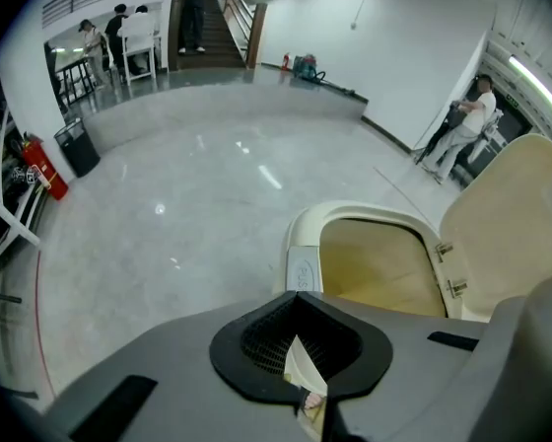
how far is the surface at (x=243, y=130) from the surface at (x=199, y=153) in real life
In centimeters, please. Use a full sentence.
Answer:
Going straight from the surface at (x=199, y=153) to the surface at (x=243, y=130) covers 40.7 cm.
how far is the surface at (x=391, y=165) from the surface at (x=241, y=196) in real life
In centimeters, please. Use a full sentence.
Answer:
Going straight from the surface at (x=241, y=196) to the surface at (x=391, y=165) covers 150.7 cm.
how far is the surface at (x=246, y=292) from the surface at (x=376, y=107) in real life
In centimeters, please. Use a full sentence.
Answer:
Going straight from the surface at (x=376, y=107) to the surface at (x=246, y=292) covers 299.3 cm.
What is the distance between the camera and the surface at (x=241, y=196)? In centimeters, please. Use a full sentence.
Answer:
The camera sees the surface at (x=241, y=196) at a depth of 65.5 cm.
